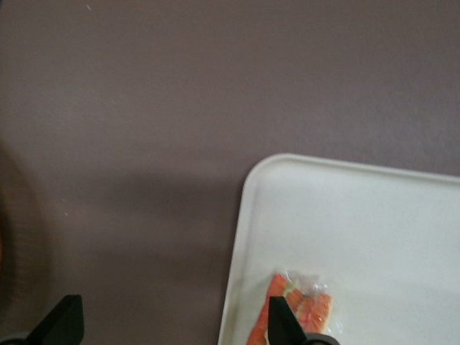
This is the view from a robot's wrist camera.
In the end effector frame, what up/down move lines me up with the sandwich at (317, 314)? [inches]
=> down by 1.9 inches
Which side would I find the tray at (362, 236) on relative to my fingers, left or right?
=> right
The sandwich at (317, 314) - right of the hand or not? (Y/N)
=> Y
